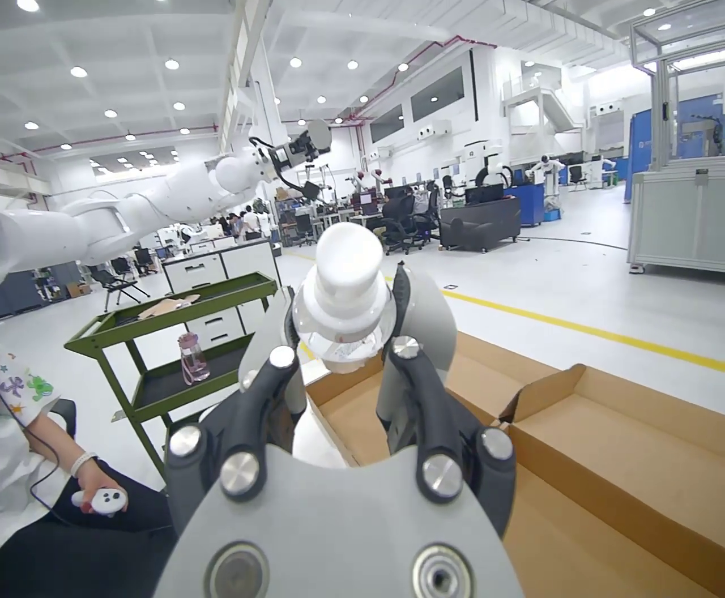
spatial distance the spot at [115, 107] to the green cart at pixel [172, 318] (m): 6.7
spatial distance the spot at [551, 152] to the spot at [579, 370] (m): 6.9
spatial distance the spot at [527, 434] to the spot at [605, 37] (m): 7.8
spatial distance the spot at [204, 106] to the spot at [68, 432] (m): 7.2
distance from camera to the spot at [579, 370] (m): 0.5
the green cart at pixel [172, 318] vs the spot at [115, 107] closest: green cart at pixel [172, 318]
